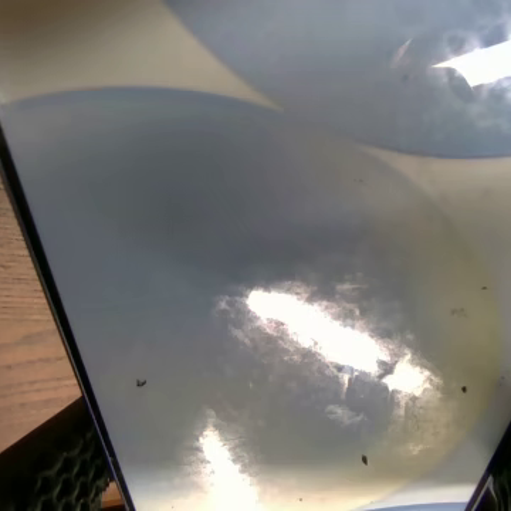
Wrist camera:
For alignment with the phone, how should the TCP move across and up or down in its own frame, in cm?
Answer:
left by 0.1 cm and up by 5.0 cm
